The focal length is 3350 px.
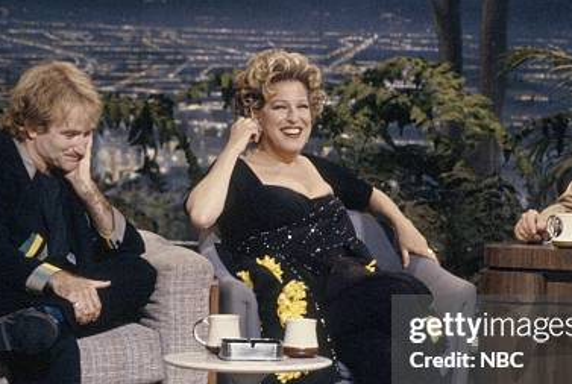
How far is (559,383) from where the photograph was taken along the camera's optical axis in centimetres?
879

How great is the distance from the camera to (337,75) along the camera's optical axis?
1360 centimetres

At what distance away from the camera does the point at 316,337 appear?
821 cm

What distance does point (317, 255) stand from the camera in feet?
30.8

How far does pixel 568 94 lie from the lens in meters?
13.6

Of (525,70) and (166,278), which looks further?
(525,70)

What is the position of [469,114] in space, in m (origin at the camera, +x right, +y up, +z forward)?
(0.70, 0.30, 12.84)

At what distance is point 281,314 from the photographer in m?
9.04

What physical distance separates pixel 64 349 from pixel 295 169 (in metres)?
1.71

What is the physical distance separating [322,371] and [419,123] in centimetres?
364

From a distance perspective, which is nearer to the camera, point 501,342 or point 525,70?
point 501,342

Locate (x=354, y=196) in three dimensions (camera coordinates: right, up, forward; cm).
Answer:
(20, -1, 980)

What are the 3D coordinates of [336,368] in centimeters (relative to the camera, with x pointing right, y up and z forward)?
(13, -47, 899)

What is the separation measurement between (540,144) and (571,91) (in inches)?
21.4

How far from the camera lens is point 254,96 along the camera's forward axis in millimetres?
9482

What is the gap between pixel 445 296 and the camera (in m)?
9.32

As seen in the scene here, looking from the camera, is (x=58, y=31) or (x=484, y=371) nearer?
(x=484, y=371)

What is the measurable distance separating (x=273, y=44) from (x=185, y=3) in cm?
40

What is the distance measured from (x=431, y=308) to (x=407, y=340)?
302 mm

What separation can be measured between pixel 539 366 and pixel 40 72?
1518 millimetres

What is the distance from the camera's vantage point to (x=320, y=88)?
9.64 metres
